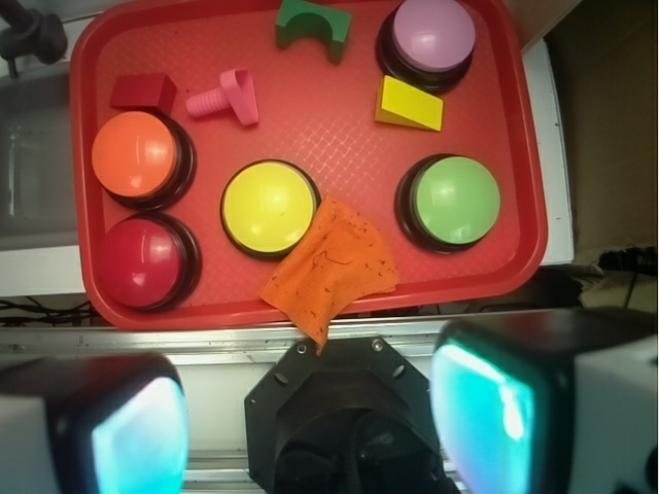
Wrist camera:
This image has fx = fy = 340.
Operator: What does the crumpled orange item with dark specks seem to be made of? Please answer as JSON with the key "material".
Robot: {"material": "fabric"}
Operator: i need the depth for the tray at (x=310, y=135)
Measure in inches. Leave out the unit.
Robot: 11.7
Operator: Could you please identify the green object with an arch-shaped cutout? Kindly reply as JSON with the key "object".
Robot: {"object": "toy block"}
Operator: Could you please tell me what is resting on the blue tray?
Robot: The tray is red, not blue.
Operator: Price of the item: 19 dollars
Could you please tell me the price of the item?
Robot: The price of the item is 19 dollars.
